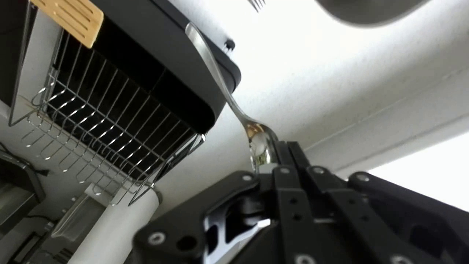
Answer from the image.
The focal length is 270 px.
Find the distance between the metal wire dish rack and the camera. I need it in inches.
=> 25 in.
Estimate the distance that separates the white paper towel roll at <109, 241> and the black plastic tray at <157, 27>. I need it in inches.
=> 25 in.
